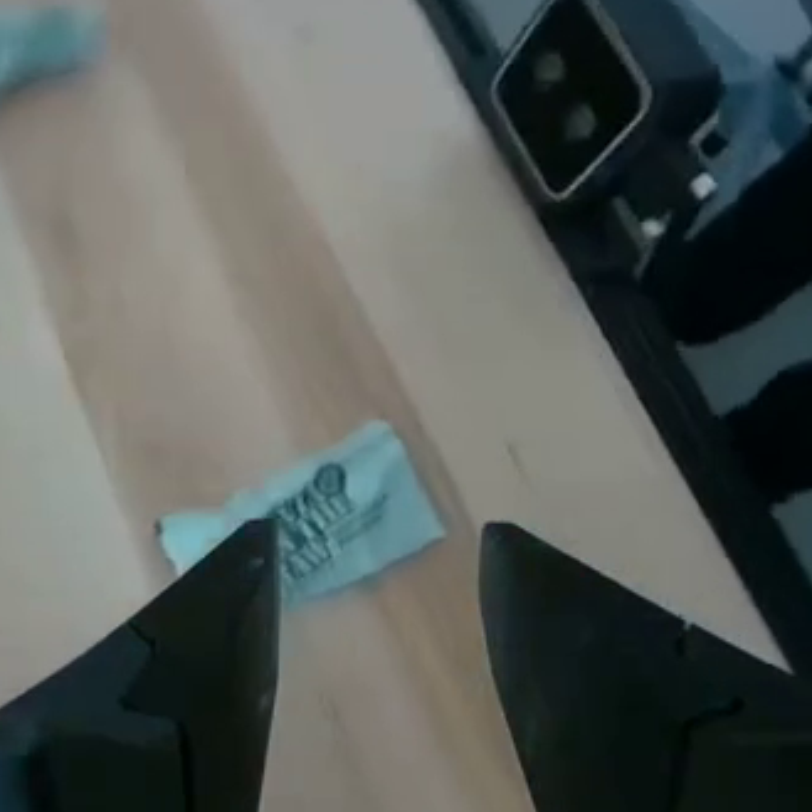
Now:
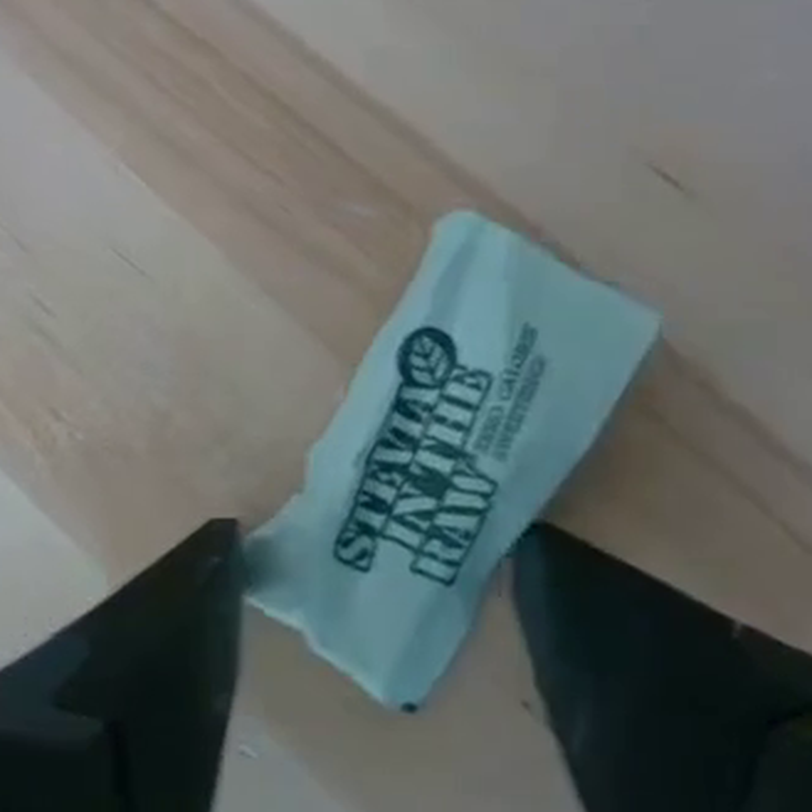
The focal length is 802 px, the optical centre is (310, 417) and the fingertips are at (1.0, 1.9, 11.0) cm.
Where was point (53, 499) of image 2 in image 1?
[113, 461]
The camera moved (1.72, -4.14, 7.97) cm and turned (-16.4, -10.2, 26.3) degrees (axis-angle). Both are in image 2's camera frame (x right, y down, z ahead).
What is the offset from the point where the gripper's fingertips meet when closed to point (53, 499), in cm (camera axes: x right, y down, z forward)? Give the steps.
Same point in image 1: (113, 461)
Lens distortion: small
Without the rotation = (113, 461) rotated by (16.4, 10.2, -26.3) degrees = (241, 288)
Parallax in y = 288 - 499 = -211 px
Pixels from centre = 288 - 417 = -129 px
Depth = (focal length * move down - pixels from centre * move ahead) / parallax = (802 * (-4.14) - (-129) * 7.97) / (-211) = (-3320.28 - (-1028.13)) / (-211) = -2292.15 / (-211) = 10.9 cm
Right of the camera = (x - centre x) * depth / focal length = (53 - 310) * 10.9 / 802 = -3.5 cm
Down from the camera = (y - centre y) * depth / focal length = (499 - 417) * 10.9 / 802 = 1.1 cm
Offset = (right, down, depth) - fingertips = (-3.5, 1.1, 10.9) - (1.0, 1.9, 11.0) = (-4.5, -0.8, -0.1) cm
Would the fingertips close on that exact spot? maybe
